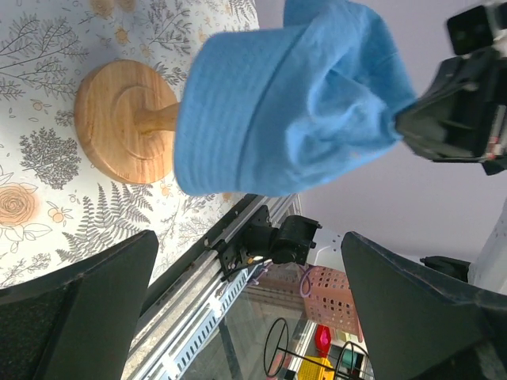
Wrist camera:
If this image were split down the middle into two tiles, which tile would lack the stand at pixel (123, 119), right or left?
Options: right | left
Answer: right
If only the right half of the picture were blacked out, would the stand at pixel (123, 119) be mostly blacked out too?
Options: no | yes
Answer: no
